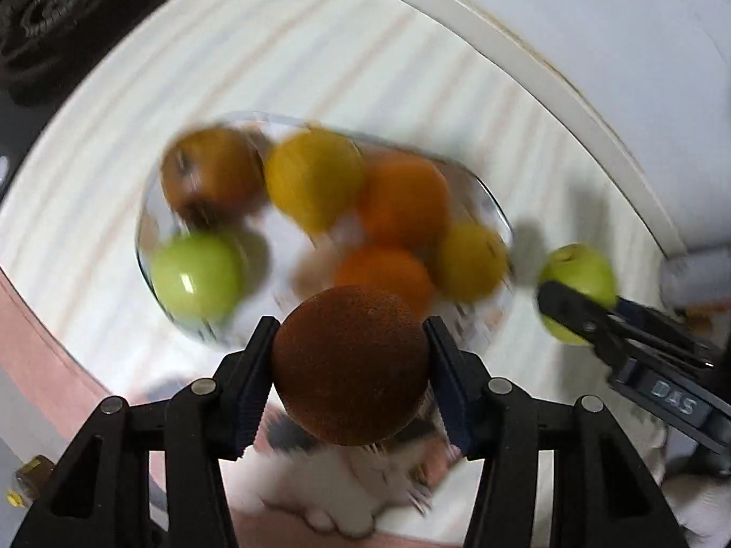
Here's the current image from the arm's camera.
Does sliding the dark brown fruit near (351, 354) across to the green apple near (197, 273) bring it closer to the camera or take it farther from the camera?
farther
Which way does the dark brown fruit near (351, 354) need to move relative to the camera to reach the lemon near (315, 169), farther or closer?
farther
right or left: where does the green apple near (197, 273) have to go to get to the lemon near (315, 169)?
right
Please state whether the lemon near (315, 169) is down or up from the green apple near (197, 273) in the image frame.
up
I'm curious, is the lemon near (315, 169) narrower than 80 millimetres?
yep
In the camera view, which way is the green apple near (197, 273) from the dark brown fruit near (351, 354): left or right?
left
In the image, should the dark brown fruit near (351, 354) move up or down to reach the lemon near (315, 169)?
up
